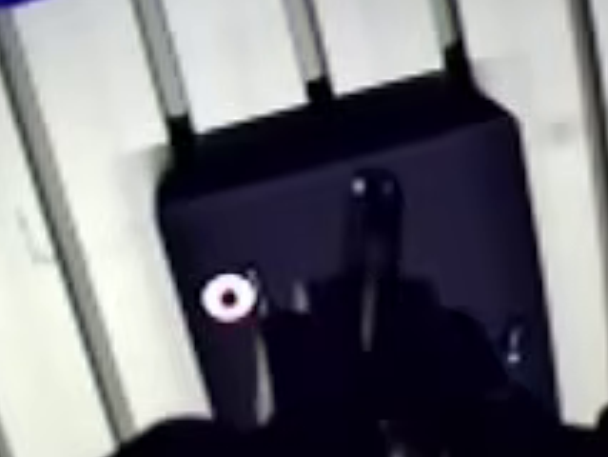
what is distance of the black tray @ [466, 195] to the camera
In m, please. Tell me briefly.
Close to 0.372 m.

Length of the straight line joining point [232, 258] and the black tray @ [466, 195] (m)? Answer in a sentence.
The distance is about 0.084 m.

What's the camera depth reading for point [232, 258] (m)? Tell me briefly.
0.384 m, roughly.

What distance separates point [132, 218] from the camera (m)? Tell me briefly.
Close to 0.386 m.

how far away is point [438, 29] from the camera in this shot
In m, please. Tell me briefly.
Depth: 0.387 m.

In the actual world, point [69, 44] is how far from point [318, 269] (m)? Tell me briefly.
0.117 m or so.

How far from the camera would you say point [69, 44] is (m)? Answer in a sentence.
That's 0.362 m.

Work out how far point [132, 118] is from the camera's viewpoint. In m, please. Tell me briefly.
Maybe 0.374 m.

